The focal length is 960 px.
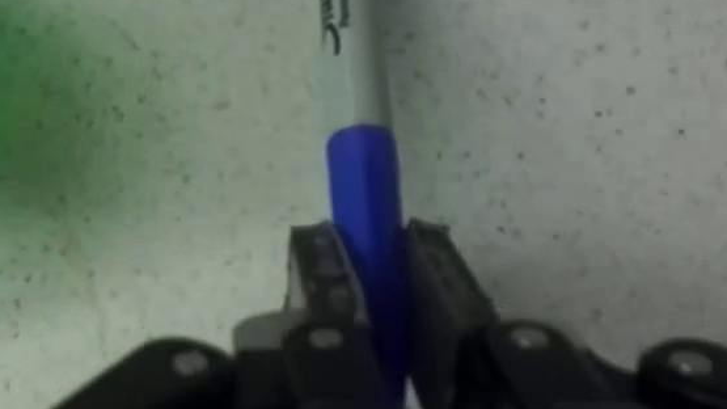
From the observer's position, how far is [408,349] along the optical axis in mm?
167

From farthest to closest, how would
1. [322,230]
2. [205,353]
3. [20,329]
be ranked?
[20,329], [322,230], [205,353]

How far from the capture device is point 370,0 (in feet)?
0.618

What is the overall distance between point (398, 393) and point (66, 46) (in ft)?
0.354

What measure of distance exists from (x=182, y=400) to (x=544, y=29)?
13.4 cm

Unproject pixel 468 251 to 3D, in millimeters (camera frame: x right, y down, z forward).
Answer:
(22, 10, 214)

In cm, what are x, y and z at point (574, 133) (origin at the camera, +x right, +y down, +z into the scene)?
(4.4, -1.5, 21.6)

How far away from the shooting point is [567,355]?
132mm

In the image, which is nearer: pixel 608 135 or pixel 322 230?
pixel 322 230

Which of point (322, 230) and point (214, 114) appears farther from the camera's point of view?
point (214, 114)

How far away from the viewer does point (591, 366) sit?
5.17 inches

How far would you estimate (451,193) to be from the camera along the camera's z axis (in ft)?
0.701

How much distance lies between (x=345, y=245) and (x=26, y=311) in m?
0.082

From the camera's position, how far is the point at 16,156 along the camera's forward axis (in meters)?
0.208

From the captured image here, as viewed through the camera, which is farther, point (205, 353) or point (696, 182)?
point (696, 182)

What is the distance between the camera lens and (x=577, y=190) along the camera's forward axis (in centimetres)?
21.5

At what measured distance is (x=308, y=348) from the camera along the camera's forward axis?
12.7 centimetres

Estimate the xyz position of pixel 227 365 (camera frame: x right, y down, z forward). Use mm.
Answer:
(-17, 20, 121)

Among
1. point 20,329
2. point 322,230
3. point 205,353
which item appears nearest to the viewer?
point 205,353

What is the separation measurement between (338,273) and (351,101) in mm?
40

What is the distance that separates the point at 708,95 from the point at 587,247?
4.0cm

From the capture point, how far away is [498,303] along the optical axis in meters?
0.214

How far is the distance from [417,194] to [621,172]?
4.3 centimetres
